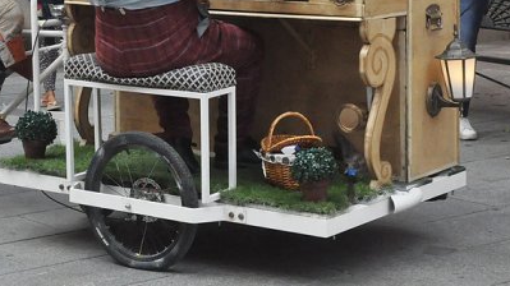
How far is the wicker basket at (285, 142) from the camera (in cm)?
568.0
